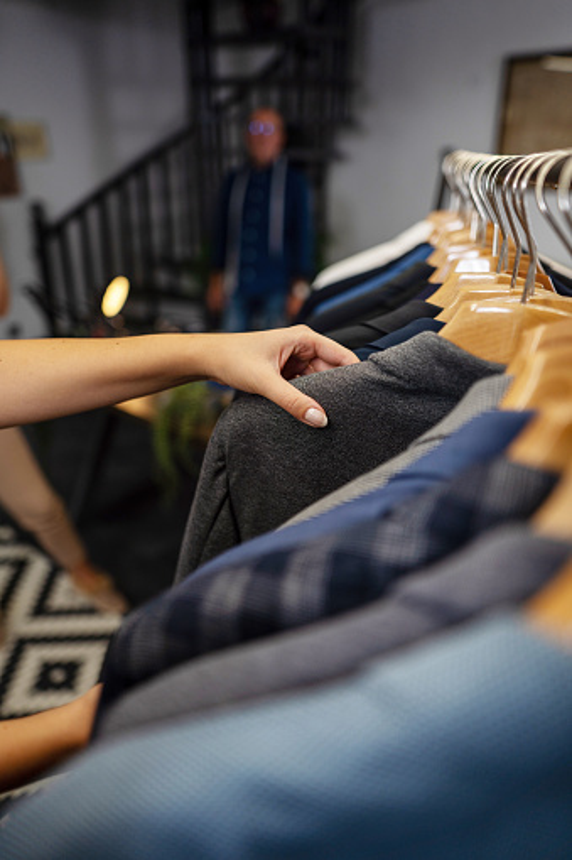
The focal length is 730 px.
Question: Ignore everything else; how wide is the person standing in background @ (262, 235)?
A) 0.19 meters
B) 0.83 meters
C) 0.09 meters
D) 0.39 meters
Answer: D)

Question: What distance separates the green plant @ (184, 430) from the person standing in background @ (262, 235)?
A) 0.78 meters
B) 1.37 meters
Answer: B)

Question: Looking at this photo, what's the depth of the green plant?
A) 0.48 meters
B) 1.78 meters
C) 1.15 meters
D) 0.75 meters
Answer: B)

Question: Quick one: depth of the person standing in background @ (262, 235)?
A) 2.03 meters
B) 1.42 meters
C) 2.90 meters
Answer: C)

